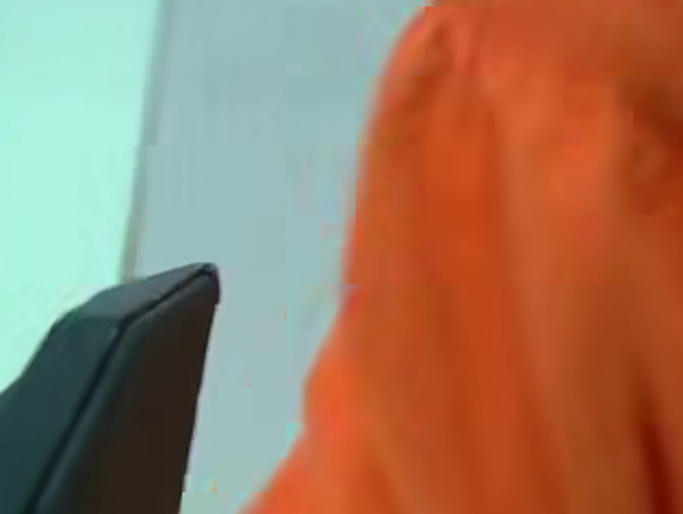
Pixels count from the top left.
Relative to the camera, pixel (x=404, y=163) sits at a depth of 21 centimeters.
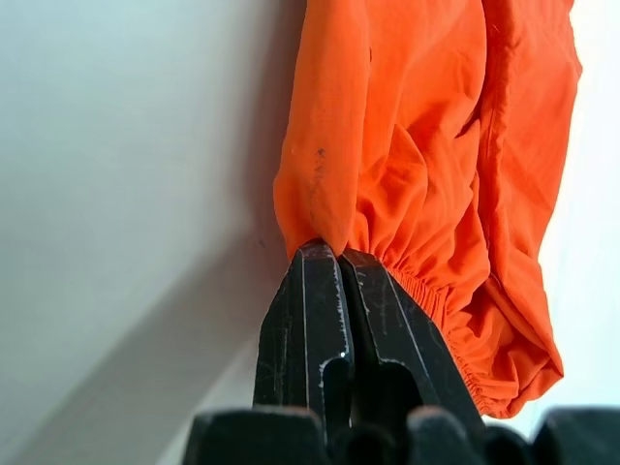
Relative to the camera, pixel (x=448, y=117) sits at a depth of 14 centimeters.
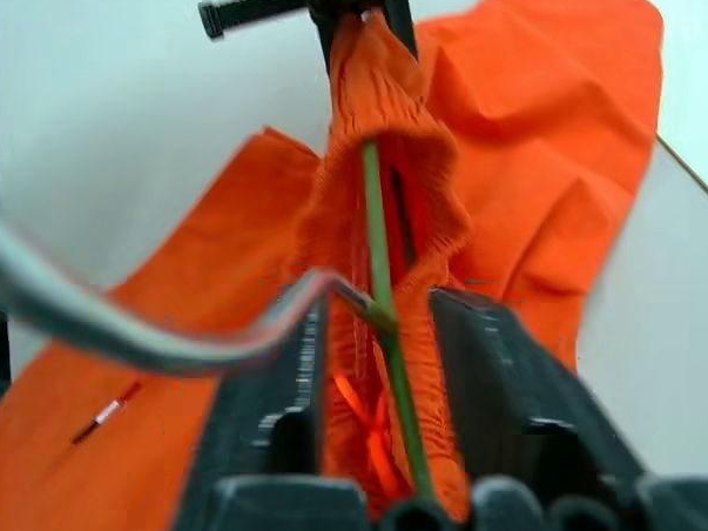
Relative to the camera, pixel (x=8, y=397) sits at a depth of 21 centimeters.
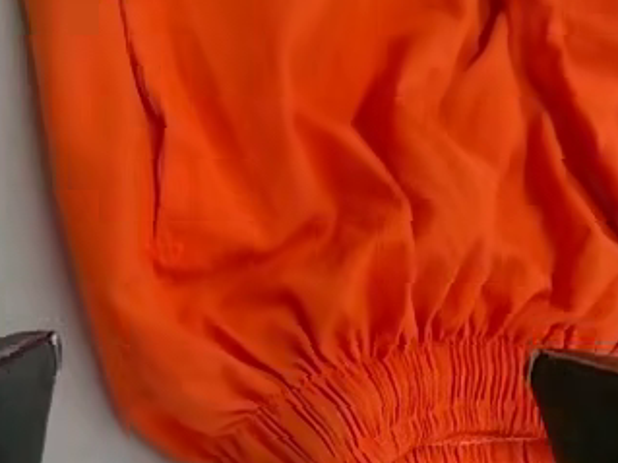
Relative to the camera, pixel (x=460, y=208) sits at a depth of 19 centimeters.
